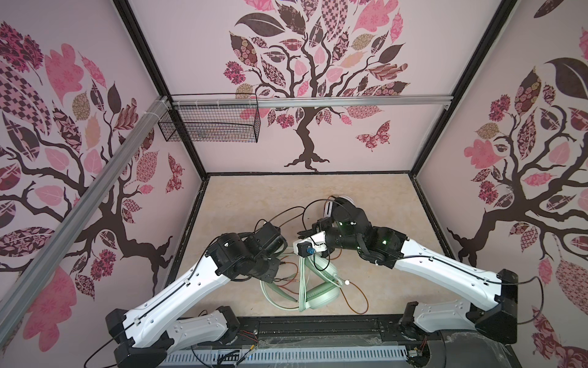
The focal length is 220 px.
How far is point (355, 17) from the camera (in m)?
0.732
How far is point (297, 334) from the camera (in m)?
0.759
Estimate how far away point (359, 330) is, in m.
0.774
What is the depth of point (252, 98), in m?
0.929
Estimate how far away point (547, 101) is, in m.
0.605
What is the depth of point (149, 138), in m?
0.828
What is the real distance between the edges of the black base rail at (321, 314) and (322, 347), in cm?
9.7
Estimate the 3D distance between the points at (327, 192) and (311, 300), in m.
0.645
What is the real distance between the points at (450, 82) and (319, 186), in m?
0.713
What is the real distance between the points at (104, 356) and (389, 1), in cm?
112.2
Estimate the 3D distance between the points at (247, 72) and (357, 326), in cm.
102.0
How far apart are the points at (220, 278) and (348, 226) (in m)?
0.292
